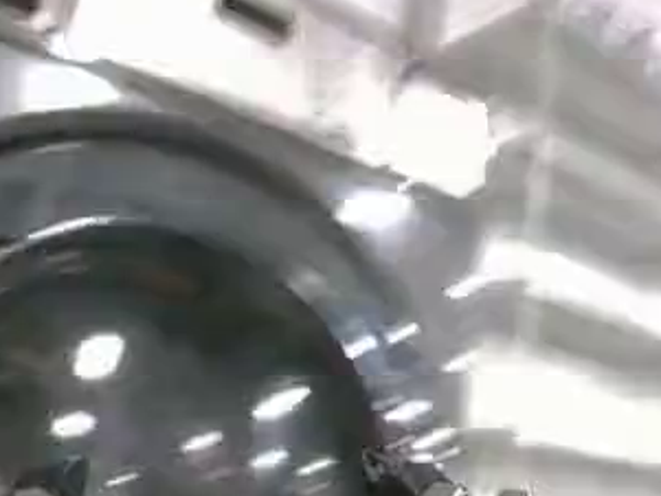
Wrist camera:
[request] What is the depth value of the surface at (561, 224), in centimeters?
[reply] approximately 208.8 cm
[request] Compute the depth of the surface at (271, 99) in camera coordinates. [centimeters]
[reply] approximately 55.9 cm
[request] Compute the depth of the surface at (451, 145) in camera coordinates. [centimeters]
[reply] approximately 69.2 cm
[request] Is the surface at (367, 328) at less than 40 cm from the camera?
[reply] nope
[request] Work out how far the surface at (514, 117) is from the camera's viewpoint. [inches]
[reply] approximately 76.4 in
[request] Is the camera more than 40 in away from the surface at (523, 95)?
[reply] yep
